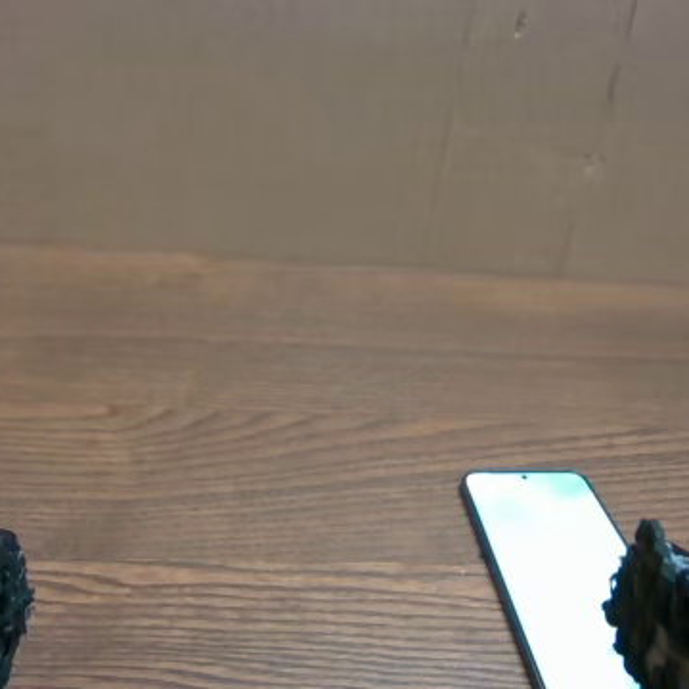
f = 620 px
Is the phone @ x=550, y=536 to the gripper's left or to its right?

Right

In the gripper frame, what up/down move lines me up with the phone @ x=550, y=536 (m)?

0.16 metres down

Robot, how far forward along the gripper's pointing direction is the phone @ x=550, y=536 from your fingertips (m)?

About 0.18 metres

